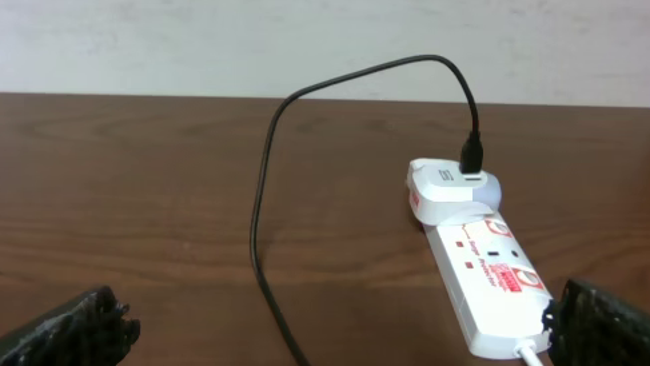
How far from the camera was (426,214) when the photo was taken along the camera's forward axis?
347 mm

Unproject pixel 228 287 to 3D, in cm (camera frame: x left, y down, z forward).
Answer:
(6.9, 7.6, 31.8)

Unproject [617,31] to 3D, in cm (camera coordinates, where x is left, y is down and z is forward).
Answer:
(-40.2, -20.8, 57.8)

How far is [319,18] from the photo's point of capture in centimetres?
55.3

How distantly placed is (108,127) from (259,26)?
0.737 ft

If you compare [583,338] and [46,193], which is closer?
[583,338]

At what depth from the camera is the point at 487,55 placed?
0.59 m

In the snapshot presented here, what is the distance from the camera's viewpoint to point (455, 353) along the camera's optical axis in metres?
0.28

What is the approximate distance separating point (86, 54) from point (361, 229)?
44.7cm

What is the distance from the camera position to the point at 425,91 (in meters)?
0.62

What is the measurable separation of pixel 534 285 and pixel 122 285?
29.1 cm

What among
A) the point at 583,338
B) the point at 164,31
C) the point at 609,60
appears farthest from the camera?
the point at 609,60

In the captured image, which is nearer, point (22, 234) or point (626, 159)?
point (22, 234)

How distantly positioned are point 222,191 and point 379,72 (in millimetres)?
300

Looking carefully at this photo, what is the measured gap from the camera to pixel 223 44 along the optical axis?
1.855ft

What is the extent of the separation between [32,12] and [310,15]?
0.35 meters

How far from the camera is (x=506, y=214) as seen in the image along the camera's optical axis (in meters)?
0.41

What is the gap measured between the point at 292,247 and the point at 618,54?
555 mm

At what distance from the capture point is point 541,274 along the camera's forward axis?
34.2 cm

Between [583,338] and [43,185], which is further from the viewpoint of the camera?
[43,185]

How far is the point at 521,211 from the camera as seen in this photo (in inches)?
16.16

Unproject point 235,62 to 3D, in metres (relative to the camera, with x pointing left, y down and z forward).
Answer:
(0.120, -0.163, 0.580)

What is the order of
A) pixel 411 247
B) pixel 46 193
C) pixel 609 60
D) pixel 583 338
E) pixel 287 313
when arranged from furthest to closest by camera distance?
pixel 609 60 → pixel 46 193 → pixel 411 247 → pixel 287 313 → pixel 583 338
